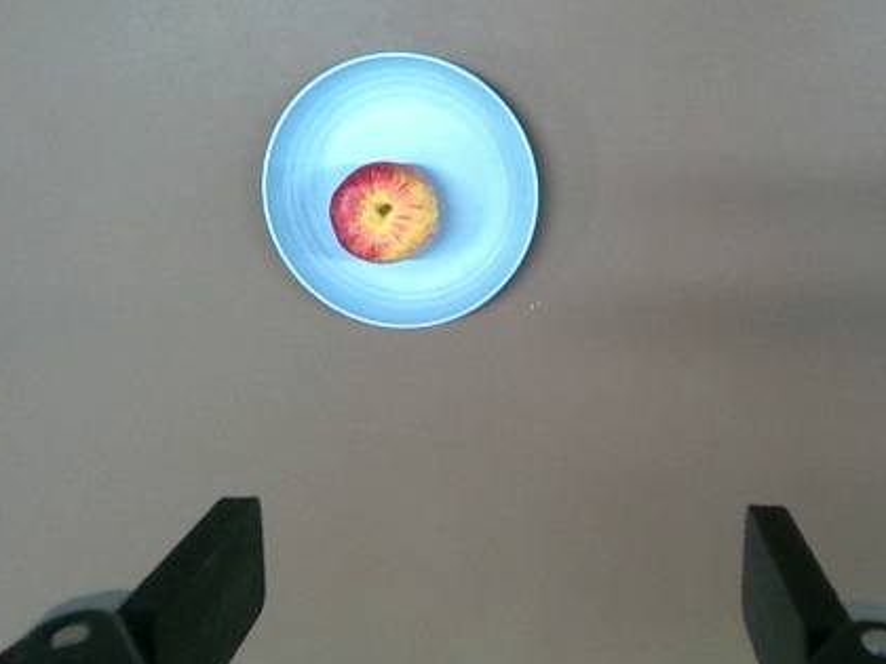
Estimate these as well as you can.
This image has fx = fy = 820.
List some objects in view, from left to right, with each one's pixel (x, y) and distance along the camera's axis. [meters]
1. red apple: [382, 211], 0.552 m
2. blue plate: [429, 112], 0.595 m

